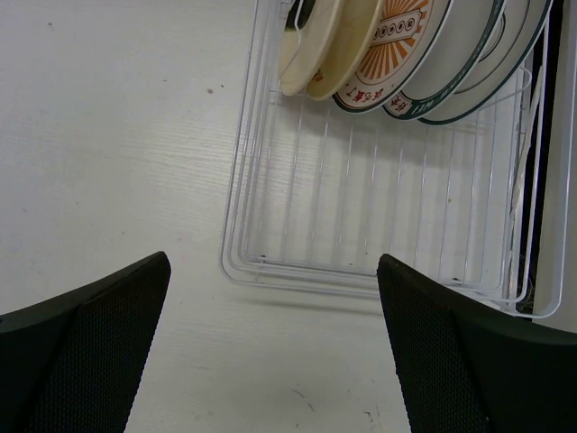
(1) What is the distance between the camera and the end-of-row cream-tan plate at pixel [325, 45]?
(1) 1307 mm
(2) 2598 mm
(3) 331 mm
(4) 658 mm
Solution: 3
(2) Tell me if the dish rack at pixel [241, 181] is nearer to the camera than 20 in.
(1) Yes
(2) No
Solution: 1
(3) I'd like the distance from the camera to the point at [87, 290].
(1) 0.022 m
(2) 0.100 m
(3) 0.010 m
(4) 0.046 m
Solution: 2
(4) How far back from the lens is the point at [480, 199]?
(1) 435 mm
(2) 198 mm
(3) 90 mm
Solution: 1
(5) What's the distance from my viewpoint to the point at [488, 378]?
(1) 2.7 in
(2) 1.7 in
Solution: 1
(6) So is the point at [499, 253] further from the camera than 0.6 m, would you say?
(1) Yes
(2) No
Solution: 2
